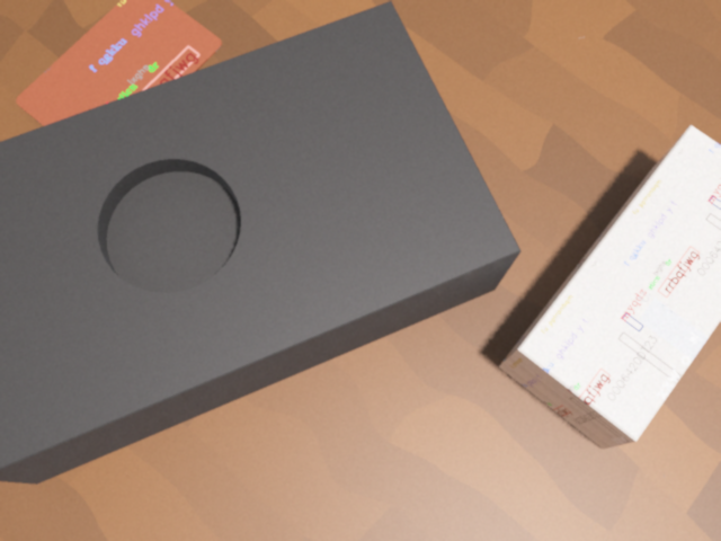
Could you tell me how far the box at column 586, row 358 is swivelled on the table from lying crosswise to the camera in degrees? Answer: 51
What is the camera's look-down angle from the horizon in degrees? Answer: 73
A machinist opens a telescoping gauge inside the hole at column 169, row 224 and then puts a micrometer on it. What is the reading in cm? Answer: 5
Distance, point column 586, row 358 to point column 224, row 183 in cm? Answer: 15
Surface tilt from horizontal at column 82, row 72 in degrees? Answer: 0
